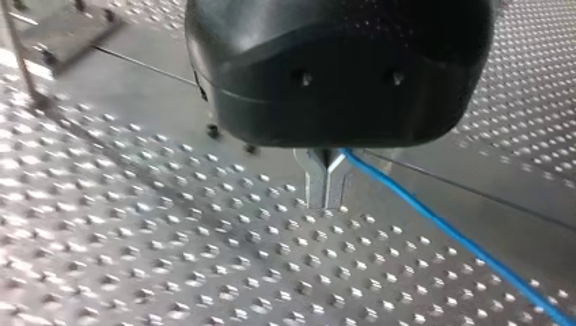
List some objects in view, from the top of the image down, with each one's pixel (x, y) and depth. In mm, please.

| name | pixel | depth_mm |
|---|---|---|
| metal plate | [61, 37] | 346 |
| black bolt | [49, 57] | 321 |
| black bolt | [212, 129] | 311 |
| black bolt | [250, 148] | 312 |

